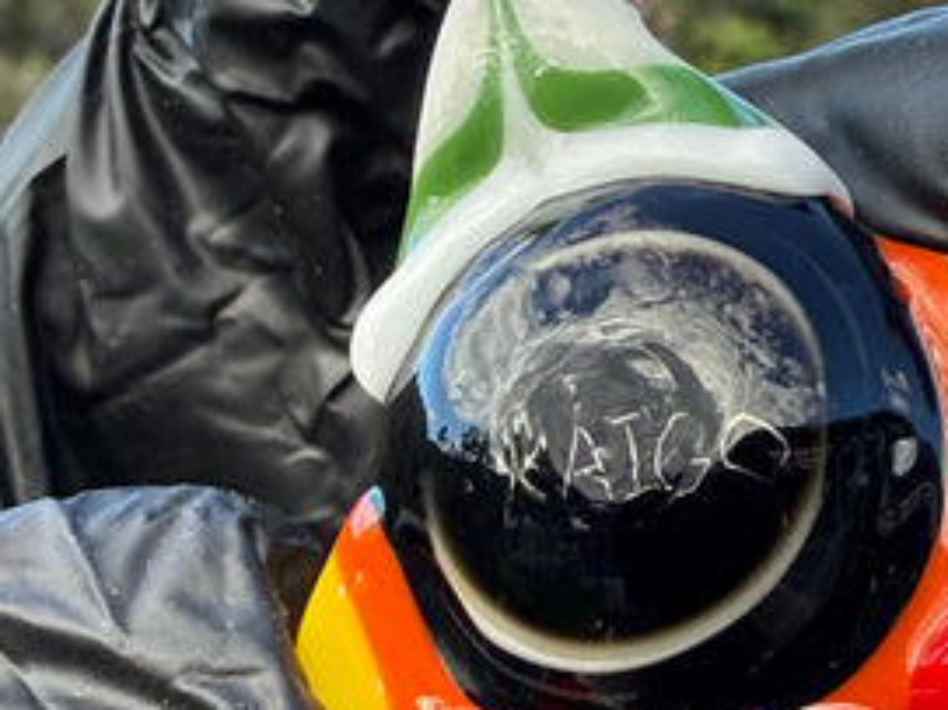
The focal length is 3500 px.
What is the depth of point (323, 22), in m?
0.210
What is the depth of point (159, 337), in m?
0.218
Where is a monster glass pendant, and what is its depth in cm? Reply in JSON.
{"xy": [729, 599], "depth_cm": 16.7}
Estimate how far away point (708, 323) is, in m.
0.169
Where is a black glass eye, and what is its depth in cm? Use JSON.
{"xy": [666, 466], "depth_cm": 16.5}
